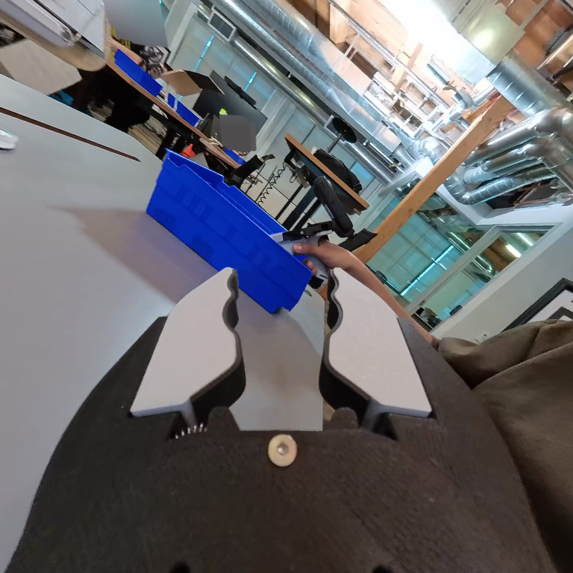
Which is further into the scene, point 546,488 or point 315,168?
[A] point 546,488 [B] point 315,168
B
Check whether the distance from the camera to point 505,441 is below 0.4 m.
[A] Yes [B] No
A
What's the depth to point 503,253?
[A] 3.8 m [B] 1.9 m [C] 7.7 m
A
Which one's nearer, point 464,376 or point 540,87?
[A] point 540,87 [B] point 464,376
B
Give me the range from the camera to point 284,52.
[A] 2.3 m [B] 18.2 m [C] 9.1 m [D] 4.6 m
D
